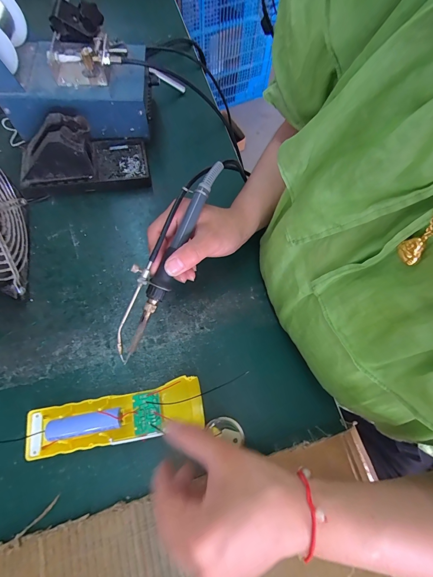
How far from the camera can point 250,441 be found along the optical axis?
0.28 metres

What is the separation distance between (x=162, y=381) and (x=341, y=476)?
0.664 ft

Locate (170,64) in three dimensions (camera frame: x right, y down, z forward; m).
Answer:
(-0.083, -0.405, 0.501)

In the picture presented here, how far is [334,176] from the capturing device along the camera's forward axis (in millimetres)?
214

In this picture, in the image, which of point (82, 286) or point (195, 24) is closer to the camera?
point (82, 286)

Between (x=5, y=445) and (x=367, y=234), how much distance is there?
38.5 centimetres

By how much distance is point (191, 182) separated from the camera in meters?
0.28

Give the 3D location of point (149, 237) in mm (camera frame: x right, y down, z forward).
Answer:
(-65, -50, 270)

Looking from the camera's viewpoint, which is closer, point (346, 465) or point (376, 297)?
point (376, 297)

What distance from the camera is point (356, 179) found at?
20.0 cm

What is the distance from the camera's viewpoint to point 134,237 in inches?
14.20

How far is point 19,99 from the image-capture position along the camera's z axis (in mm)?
348

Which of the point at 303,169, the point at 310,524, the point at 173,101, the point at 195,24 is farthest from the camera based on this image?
the point at 195,24

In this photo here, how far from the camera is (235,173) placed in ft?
1.13

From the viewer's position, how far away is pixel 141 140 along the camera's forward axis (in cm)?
40.1

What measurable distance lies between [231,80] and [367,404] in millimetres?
1614

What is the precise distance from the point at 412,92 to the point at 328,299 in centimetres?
15.2

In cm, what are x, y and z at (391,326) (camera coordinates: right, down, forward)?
(12.3, 2.7, 19.5)

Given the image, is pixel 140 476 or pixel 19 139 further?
pixel 19 139

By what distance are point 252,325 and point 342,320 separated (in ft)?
0.38

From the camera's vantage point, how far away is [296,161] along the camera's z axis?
237mm

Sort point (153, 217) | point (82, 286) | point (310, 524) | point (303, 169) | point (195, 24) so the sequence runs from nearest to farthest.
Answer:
point (310, 524), point (303, 169), point (82, 286), point (153, 217), point (195, 24)

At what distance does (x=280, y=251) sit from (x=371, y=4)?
7.11 inches
